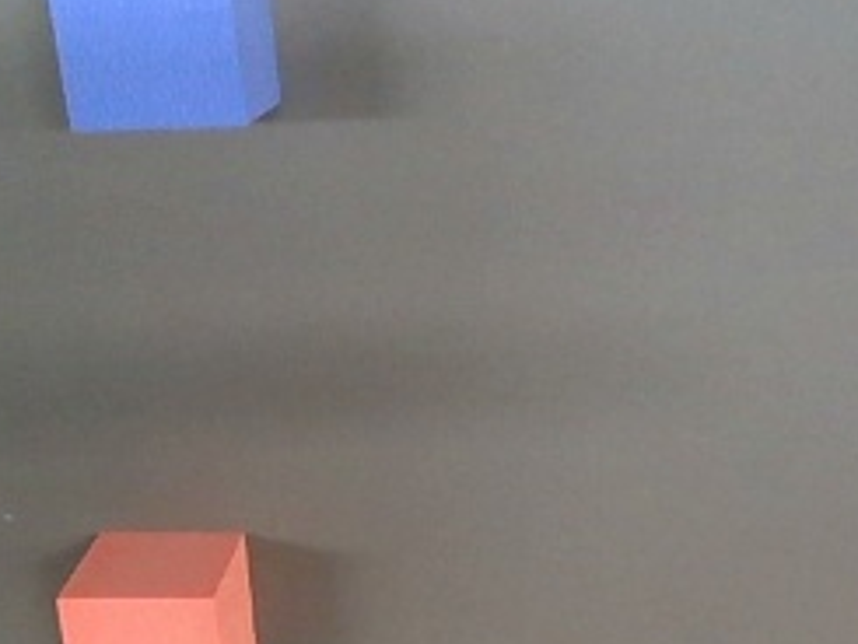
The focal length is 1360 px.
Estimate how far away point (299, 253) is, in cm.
53.2
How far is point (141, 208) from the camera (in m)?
0.523
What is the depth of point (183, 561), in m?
0.556
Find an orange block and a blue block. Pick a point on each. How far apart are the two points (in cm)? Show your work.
Orange block: pixel (162, 638), depth ≈ 53.3 cm
Blue block: pixel (162, 22), depth ≈ 44.2 cm
Offset across the image ≈ 21.6 cm
Depth offset = 53.3 - 44.2 = 9.1 cm
Total distance = sqrt(offset across the image^2 + depth offset^2) = sqrt(21.6^2 + 9.1^2) = 23.4 cm
